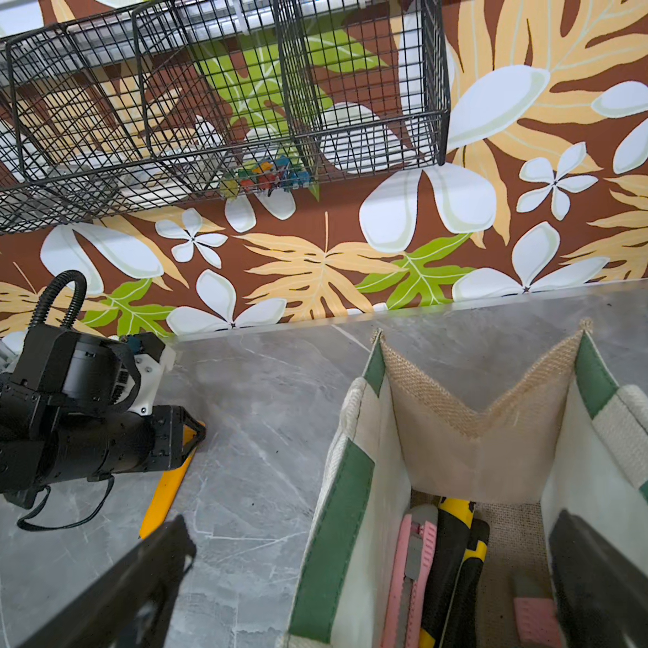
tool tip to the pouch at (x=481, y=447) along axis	119 mm
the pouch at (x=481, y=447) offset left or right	right: 76 mm
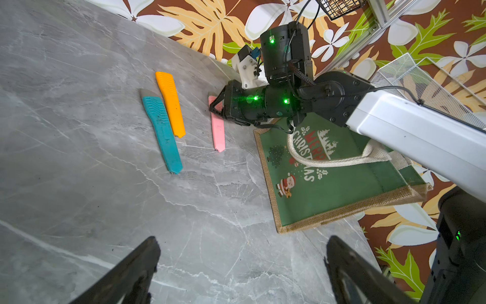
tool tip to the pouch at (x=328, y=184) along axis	187 mm
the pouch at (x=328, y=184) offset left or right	right: 158 mm
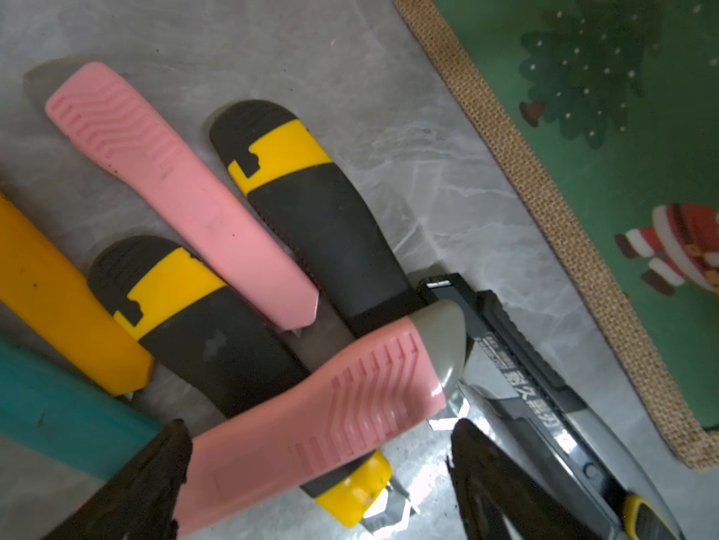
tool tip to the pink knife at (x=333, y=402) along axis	15 mm
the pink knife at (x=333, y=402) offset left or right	right: 5 mm
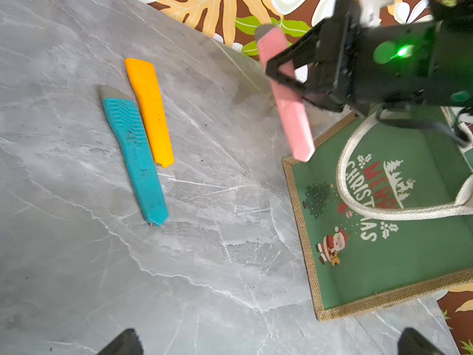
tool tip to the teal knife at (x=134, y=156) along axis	203 mm
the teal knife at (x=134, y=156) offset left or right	left: 140 mm
